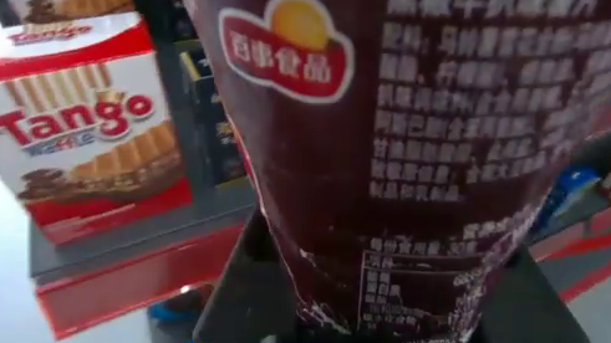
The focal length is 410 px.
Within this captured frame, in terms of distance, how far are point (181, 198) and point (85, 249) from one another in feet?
0.25

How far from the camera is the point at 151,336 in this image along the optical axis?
2.168ft

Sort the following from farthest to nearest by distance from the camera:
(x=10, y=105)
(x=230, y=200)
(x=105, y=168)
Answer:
(x=230, y=200) > (x=105, y=168) > (x=10, y=105)

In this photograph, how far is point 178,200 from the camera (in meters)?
0.34

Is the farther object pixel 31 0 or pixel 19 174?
pixel 31 0

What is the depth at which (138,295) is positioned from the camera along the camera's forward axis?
33.0cm

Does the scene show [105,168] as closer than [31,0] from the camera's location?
Yes

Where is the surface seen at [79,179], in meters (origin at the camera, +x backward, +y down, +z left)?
(-0.284, 0.005, 0.150)

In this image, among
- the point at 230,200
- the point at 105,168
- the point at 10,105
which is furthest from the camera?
the point at 230,200

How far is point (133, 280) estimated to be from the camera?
0.32 m

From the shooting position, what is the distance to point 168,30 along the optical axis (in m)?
0.48

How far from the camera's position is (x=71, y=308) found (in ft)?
1.02

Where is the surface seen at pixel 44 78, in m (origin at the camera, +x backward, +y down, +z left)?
(-0.230, -0.050, 0.141)

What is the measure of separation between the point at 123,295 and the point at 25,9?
285mm

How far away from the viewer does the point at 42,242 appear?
1.023 feet

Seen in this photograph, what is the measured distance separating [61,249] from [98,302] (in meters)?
0.05

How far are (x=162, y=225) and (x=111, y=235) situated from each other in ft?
0.12

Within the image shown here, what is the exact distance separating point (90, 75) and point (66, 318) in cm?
18.6

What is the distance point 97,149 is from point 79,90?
0.05 metres

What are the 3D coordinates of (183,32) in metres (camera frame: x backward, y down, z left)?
(-0.485, -0.162, 0.141)

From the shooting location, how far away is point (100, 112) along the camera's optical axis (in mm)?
256

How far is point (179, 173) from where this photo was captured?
321mm
